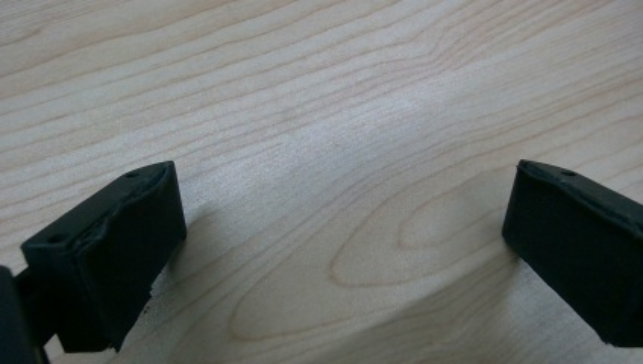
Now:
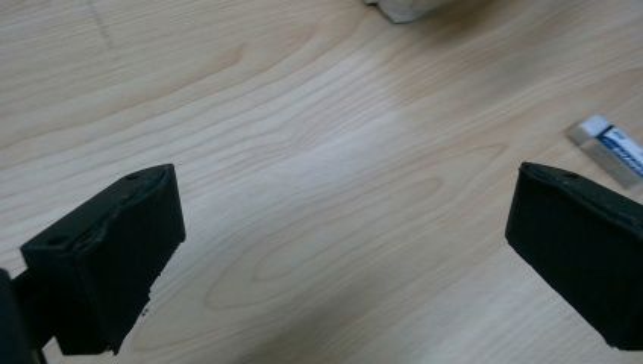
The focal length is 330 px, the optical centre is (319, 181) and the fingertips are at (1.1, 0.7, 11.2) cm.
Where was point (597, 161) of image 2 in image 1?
out of view
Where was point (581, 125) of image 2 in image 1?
out of view
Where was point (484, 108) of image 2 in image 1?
out of view
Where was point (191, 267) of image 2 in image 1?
[306, 223]
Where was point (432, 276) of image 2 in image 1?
out of view
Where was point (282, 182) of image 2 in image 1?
[426, 110]
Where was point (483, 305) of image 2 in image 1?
out of view
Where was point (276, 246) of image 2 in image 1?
[429, 198]
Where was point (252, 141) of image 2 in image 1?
[377, 55]
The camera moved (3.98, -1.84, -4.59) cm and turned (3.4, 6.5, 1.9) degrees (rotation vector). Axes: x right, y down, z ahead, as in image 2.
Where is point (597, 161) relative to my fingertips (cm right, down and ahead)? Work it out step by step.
Match in image 1: out of view, so can't triangulate
Estimated depth: about 18.2 cm
Right of the camera: about 15.5 cm
Down from the camera: about -1.1 cm
Offset = (right, down, depth) - fingertips = (15.5, -1.1, 18.2) - (1.1, 0.7, 11.2) = (14.4, -1.8, 7.0) cm
Between the fingers? no
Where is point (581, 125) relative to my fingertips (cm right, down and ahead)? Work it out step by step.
Match in image 1: out of view, so can't triangulate
Estimated depth: about 18.4 cm
Right of the camera: about 14.8 cm
Down from the camera: about -3.2 cm
Offset = (right, down, depth) - fingertips = (14.8, -3.2, 18.4) - (1.1, 0.7, 11.2) = (13.7, -3.9, 7.2) cm
Between the fingers? no
